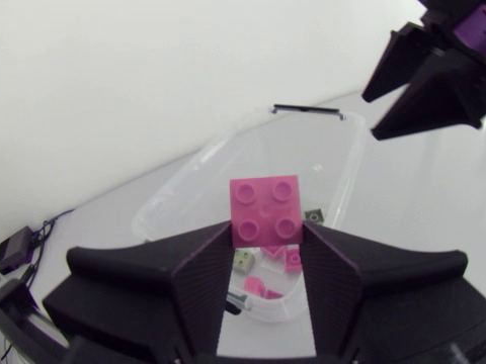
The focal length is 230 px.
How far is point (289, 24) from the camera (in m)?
0.58
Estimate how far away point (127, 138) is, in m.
0.53
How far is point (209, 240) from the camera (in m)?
0.07
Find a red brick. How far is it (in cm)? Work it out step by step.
Position in the image: (267, 211)
Opposite edges: (230, 214), (301, 210)
Span in pixels = sqrt((301 - 230)**2 + (214 - 210)**2) = 71 px
Actual span ~ 3.2 cm
Depth = focal length * actual span / span in pixels = 230 * 3.2 / 71 = 10.4 cm
